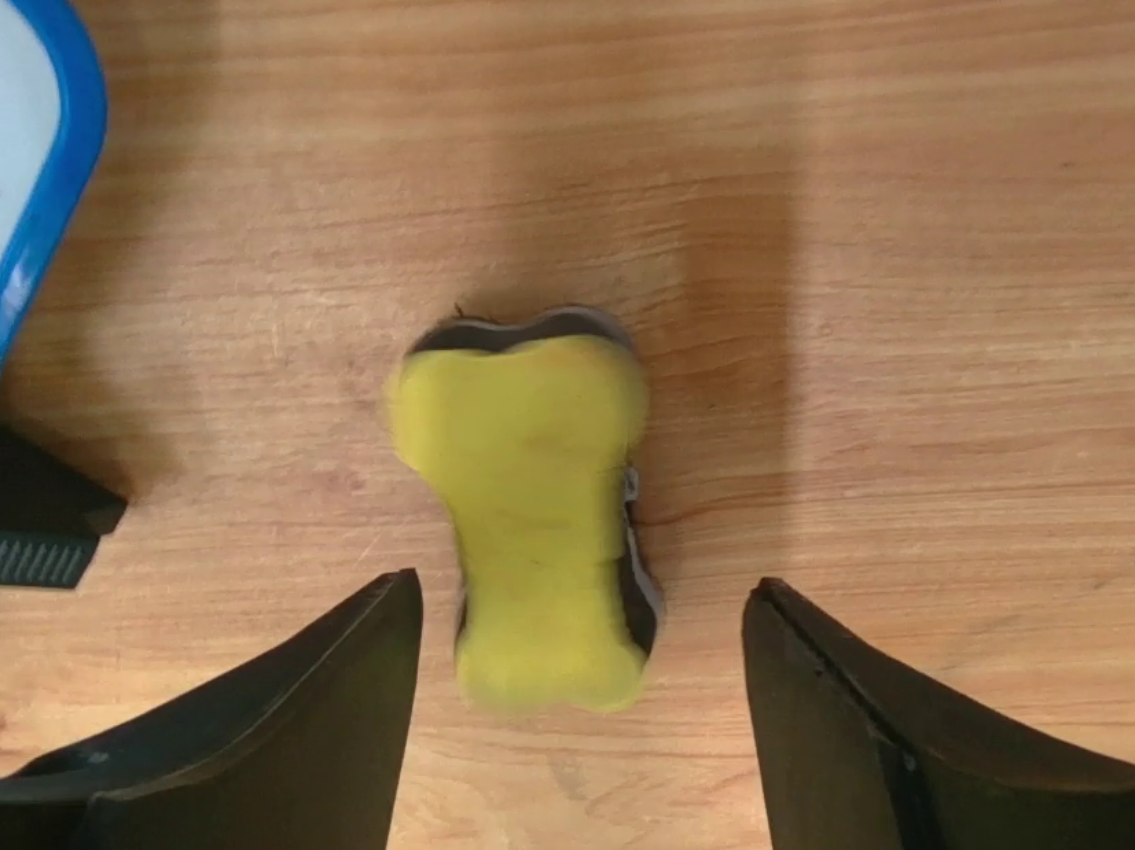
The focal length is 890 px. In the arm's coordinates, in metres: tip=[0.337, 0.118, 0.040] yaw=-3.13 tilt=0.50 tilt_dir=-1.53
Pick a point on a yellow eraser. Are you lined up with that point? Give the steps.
Yellow eraser: at (543, 515)
Spot straight below the gripper: (575, 593)
Error right in the image ≈ -0.005 m
Error up in the image ≈ 0.015 m
Image right, in the arm's axes = (cos(yaw), sin(yaw)) = (cos(-3.13), sin(-3.13)) = (-1.000, -0.012)
Image up, in the arm's axes = (-sin(yaw), cos(yaw)) = (0.012, -1.000)
Move = error right × image right + error up × image up = -0.005 × (-1.000, -0.012) + 0.015 × (0.012, -1.000) = (0.005, -0.015) m
Goal = tip + move = (0.337, 0.118) + (0.005, -0.015) = (0.342, 0.103) m
Distance to move = √(0.005² + (-0.015)²) = 0.016 m
Lined up (within 0.02 m)? 0.016 < 0.02, so yes
